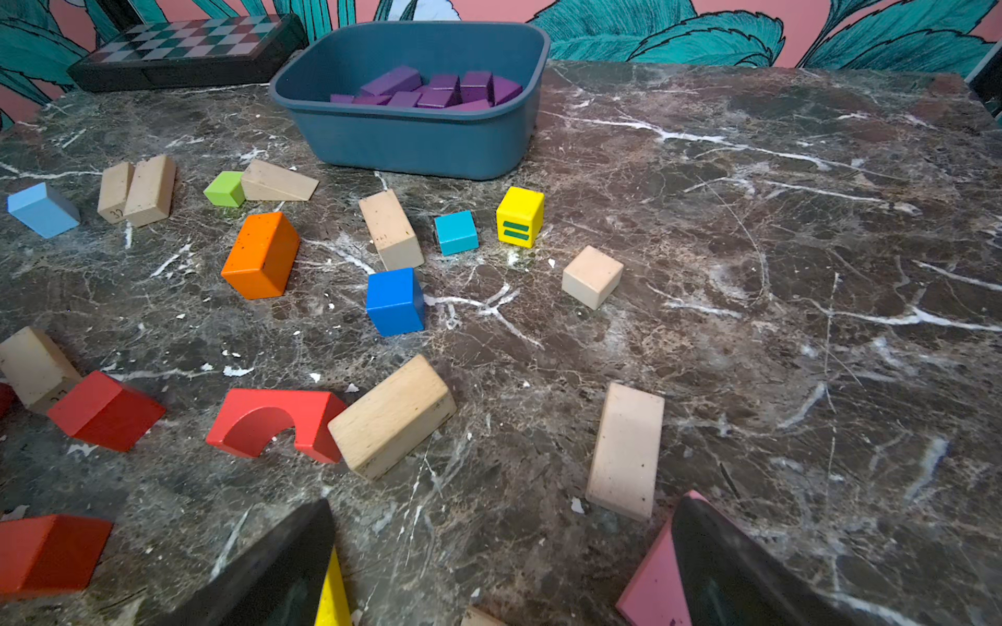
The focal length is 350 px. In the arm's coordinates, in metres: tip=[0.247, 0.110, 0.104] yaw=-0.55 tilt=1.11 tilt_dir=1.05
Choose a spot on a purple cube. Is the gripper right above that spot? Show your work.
Purple cube: pixel (402, 79)
Spot straight below the gripper: (509, 560)
Offset right in the picture ~ -0.107 m
Offset up in the picture ~ 0.408 m
Picture right, in the arm's axes = (cos(yaw), sin(yaw)) = (cos(-0.55), sin(-0.55)) = (0.853, -0.523)
Picture up, in the arm's axes = (-sin(yaw), cos(yaw)) = (0.523, 0.853)
Move = offset right * picture right + offset up * picture up = -0.107 * (0.853, -0.523) + 0.408 * (0.523, 0.853) = (0.122, 0.404) m
New position = tip + move = (0.247, 0.110) + (0.122, 0.404) = (0.369, 0.514) m
Distance to move = sqrt(0.122**2 + 0.404**2) = 0.422 m
Lined up (within 0.02 m)? 0.422 >= 0.02, so no
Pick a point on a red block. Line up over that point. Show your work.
Red block: pixel (102, 413)
Spot straight below the gripper: (509, 560)
Offset right in the picture ~ -0.228 m
Offset up in the picture ~ 0.063 m
Picture right, in the arm's axes = (cos(yaw), sin(yaw)) = (cos(-0.55), sin(-0.55)) = (0.853, -0.523)
Picture up, in the arm's axes = (-sin(yaw), cos(yaw)) = (0.523, 0.853)
Move = offset right * picture right + offset up * picture up = -0.228 * (0.853, -0.523) + 0.063 * (0.523, 0.853) = (-0.162, 0.173) m
New position = tip + move = (0.247, 0.110) + (-0.162, 0.173) = (0.085, 0.283) m
Distance to move = sqrt((-0.162)**2 + 0.173**2) = 0.237 m
Already lined up (within 0.02 m)? 0.237 >= 0.02, so no
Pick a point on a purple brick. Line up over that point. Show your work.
Purple brick: pixel (506, 87)
Spot straight below the gripper: (509, 560)
Offset right in the picture ~ 0.006 m
Offset up in the picture ~ 0.369 m
Picture right, in the arm's axes = (cos(yaw), sin(yaw)) = (cos(-0.55), sin(-0.55)) = (0.853, -0.523)
Picture up, in the arm's axes = (-sin(yaw), cos(yaw)) = (0.523, 0.853)
Move = offset right * picture right + offset up * picture up = 0.006 * (0.853, -0.523) + 0.369 * (0.523, 0.853) = (0.198, 0.312) m
New position = tip + move = (0.247, 0.110) + (0.198, 0.312) = (0.445, 0.422) m
Distance to move = sqrt(0.198**2 + 0.312**2) = 0.370 m
Already lined up (within 0.02 m)? 0.370 >= 0.02, so no
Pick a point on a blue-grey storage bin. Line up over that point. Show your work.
Blue-grey storage bin: pixel (471, 144)
Spot straight below the gripper: (509, 560)
Offset right in the picture ~ -0.025 m
Offset up in the picture ~ 0.268 m
Picture right, in the arm's axes = (cos(yaw), sin(yaw)) = (cos(-0.55), sin(-0.55)) = (0.853, -0.523)
Picture up, in the arm's axes = (-sin(yaw), cos(yaw)) = (0.523, 0.853)
Move = offset right * picture right + offset up * picture up = -0.025 * (0.853, -0.523) + 0.268 * (0.523, 0.853) = (0.119, 0.242) m
New position = tip + move = (0.247, 0.110) + (0.119, 0.242) = (0.366, 0.352) m
Distance to move = sqrt(0.119**2 + 0.242**2) = 0.270 m
Already lined up (within 0.02 m)? 0.270 >= 0.02, so no
